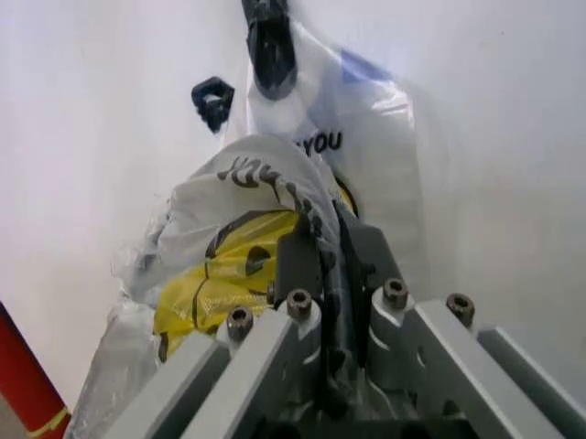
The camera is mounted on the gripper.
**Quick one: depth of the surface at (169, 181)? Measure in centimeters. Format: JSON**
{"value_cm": 47.2}

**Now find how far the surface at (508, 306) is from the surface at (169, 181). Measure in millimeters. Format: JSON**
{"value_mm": 518}

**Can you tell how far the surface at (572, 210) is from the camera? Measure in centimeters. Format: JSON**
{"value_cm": 35.1}

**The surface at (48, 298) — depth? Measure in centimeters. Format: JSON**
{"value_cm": 63.1}

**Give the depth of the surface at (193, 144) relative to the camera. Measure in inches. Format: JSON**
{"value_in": 17.4}

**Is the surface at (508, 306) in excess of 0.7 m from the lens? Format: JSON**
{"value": false}

